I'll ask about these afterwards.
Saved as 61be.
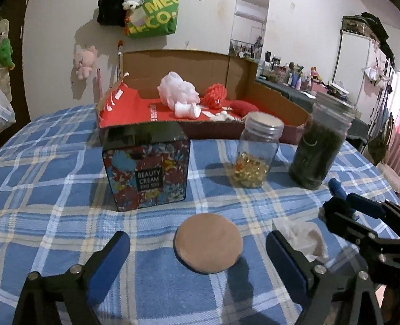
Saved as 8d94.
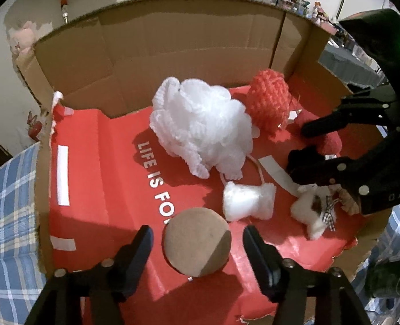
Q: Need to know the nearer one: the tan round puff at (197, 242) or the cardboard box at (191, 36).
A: The tan round puff
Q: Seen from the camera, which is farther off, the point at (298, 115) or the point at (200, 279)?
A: The point at (298, 115)
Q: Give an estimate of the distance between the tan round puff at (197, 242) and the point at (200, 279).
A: 3.2 cm
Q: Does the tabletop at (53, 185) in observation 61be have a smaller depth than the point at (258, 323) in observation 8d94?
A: Nope
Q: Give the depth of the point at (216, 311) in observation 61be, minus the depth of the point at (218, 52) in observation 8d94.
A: -9.9 cm
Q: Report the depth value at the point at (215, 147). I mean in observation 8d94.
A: 12.2 cm
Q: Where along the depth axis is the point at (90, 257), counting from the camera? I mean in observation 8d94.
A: 9.6 cm
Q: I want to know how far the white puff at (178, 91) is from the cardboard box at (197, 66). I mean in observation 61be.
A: 15.2 cm
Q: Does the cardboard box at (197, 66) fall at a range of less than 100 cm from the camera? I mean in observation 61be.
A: Yep
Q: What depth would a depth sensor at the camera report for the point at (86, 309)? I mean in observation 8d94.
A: 6.6 cm
